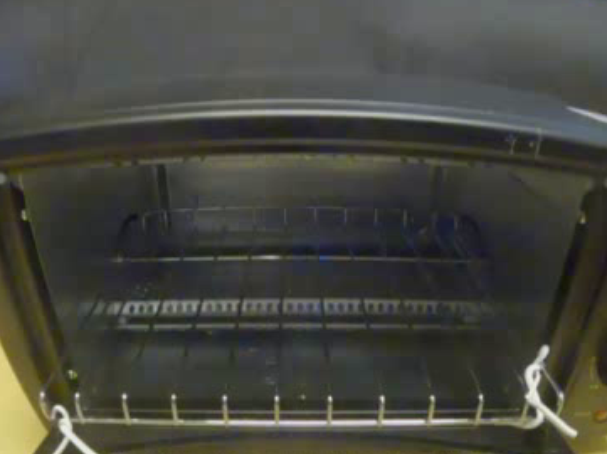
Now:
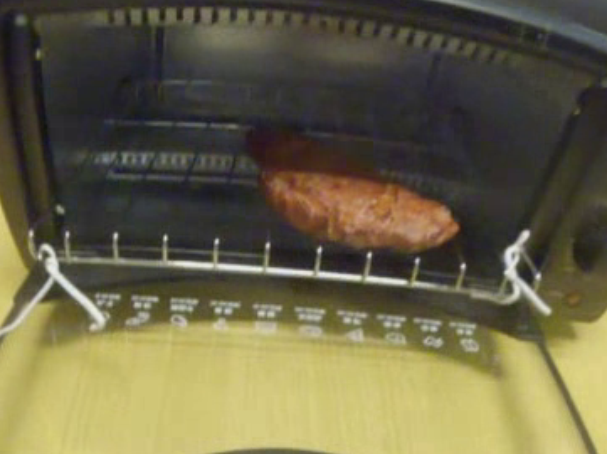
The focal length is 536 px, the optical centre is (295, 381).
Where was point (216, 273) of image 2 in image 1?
[228, 429]
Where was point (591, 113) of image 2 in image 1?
[597, 220]
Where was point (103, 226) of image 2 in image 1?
[114, 383]
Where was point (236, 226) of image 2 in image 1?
[246, 371]
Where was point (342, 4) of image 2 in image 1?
[317, 142]
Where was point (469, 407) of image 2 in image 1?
out of view
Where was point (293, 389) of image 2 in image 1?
out of view
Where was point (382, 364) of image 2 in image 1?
out of view
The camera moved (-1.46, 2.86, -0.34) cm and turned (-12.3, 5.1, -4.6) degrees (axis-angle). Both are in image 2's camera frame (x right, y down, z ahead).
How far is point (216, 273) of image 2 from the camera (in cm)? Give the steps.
In image 1: (228, 429)
Lens distortion: too large to triangulate
Estimated depth ≈ 24.9 cm
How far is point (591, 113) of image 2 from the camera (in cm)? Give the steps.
In image 1: (597, 220)
Lens distortion: too large to triangulate
Estimated depth ≈ 18.8 cm
